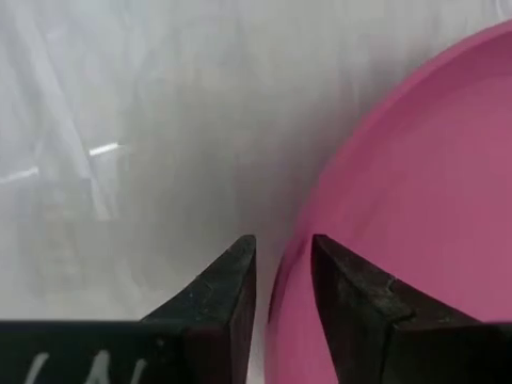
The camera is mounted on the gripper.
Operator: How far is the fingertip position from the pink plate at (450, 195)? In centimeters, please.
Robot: 6.7 centimeters
